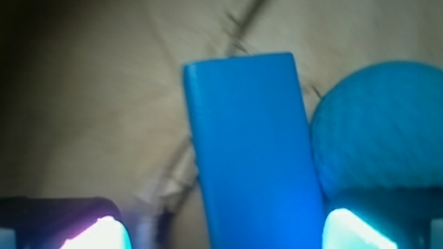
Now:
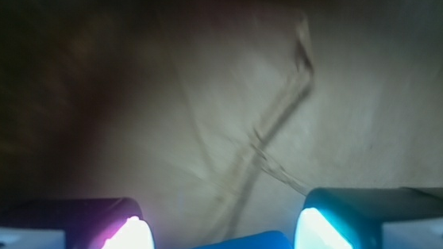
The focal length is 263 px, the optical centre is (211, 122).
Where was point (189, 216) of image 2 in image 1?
[153, 134]
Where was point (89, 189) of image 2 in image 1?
[28, 120]
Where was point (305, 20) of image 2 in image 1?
out of view
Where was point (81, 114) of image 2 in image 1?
[12, 32]
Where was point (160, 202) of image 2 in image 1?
[116, 122]
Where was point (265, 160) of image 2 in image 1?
[244, 52]
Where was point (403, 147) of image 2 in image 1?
[414, 22]
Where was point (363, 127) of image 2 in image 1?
[363, 0]
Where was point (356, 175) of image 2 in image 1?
[361, 59]
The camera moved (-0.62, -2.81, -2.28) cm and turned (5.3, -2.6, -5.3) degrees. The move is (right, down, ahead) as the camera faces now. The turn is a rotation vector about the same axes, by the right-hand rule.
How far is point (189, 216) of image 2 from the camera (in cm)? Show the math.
In image 1: (153, 134)
Lens distortion: small
With the camera's turn undone = (153, 134) rotated by (-5.3, 2.6, 5.3) degrees = (163, 153)
Disparity in y = 153 - 216 = -63 px
Pixels from centre = 153 - 122 = 31 px
Depth = (focal length · move down - pixels from centre · move ahead) / disparity = (263 · (-2.81) - 31 · (-2.28)) / (-63) = (-739.03 - (-70.68)) / (-63) = -668.35 / (-63) = 10.6 cm
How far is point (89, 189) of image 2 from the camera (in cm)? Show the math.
In image 1: (28, 120)
Lens distortion: too large to triangulate
Depth by eye ≈ 11.5 cm
